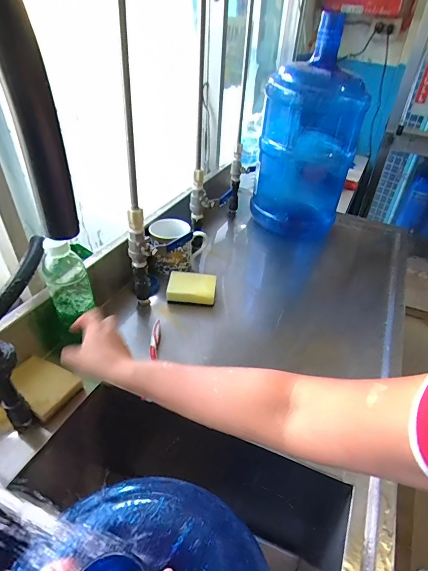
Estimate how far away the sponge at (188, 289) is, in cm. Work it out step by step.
Endpoints: (167, 286), (215, 290)
True span ~ 10.7 cm
Apparent span = sqrt((215 - 167)**2 + (290 - 286)**2) = 48 px
Focal length ~ 350 px
Depth = focal length * true span / apparent span = 350 * 10.7 / 48 = 78.0 cm
